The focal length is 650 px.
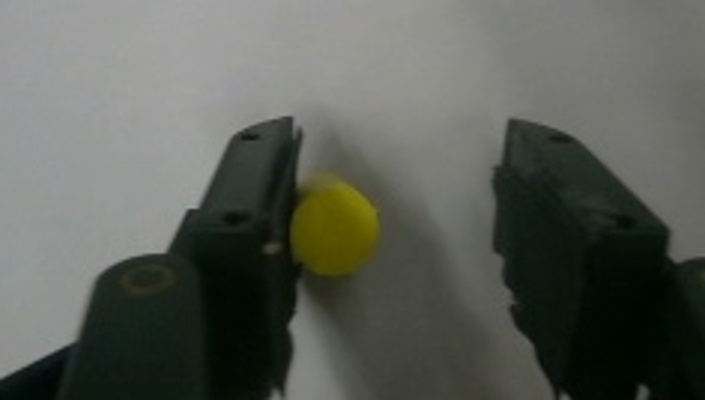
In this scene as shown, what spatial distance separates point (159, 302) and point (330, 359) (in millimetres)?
58

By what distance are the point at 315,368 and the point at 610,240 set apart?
63 millimetres

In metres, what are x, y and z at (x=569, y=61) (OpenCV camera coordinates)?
(0.037, -0.024, 0.110)

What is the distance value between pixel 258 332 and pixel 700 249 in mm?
78

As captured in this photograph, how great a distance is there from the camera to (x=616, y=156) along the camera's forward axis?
11.0cm

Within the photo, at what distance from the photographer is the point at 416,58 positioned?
0.11 metres

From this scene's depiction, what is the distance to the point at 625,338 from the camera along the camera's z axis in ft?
0.24

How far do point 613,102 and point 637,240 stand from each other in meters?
0.05

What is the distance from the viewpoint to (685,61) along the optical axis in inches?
4.26

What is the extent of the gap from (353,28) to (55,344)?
3.09 inches

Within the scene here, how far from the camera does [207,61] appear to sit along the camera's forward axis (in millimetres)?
114

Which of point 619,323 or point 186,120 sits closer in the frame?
point 619,323

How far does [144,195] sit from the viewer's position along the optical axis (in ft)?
0.38

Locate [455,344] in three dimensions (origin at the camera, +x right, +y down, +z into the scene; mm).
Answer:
(17, 24, 113)

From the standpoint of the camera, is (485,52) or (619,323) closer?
(619,323)

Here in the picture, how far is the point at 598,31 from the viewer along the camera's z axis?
0.11m

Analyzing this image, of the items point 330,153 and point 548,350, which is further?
point 330,153

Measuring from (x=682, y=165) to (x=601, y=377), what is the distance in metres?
0.05

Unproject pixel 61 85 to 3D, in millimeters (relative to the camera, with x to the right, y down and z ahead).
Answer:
(-54, -21, 116)

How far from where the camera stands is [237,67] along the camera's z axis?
11.4 cm

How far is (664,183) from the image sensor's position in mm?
109
